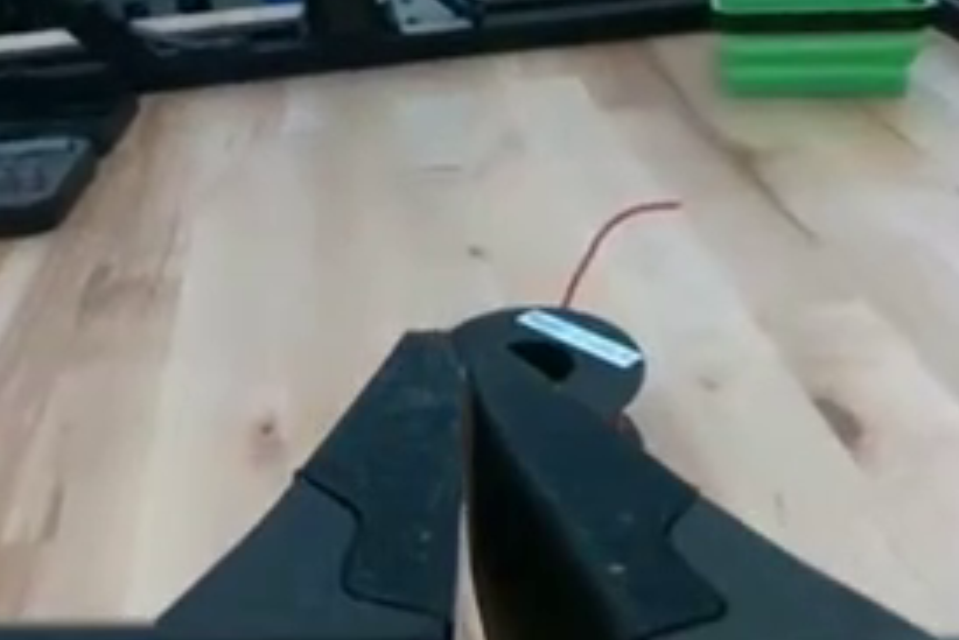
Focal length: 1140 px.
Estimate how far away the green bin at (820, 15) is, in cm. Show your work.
Real span ~ 10.4 cm
Opposite edges: (719, 26), (929, 26)
Apparent span = 929 - 719 = 210 px
Distance = focal length * real span / apparent span = 1140 * 10.4 / 210 = 56.5 cm
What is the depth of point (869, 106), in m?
0.597
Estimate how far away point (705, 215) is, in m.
0.504
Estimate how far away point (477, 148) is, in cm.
59.6
